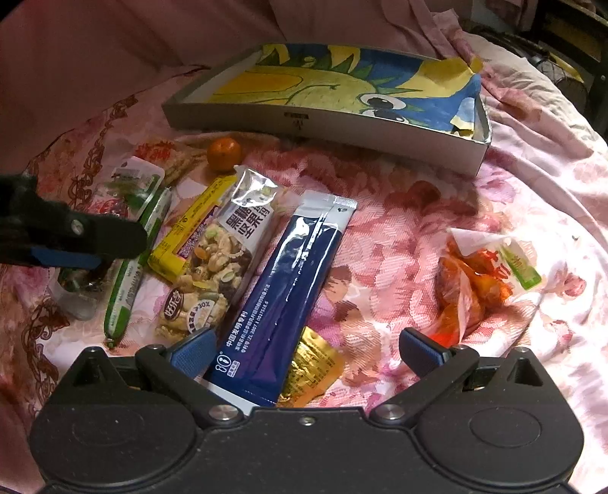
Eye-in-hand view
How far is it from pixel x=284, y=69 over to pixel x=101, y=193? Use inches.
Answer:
12.7 inches.
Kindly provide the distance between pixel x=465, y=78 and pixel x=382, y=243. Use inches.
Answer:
11.9 inches.
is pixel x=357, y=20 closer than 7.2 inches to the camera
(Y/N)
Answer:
N.
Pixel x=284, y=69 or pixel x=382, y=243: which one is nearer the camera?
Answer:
Pixel x=382, y=243.
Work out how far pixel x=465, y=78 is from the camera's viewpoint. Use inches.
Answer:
11.3 inches.
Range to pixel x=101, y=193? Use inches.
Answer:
8.3 inches.
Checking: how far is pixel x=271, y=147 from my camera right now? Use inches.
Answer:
10.0 inches.
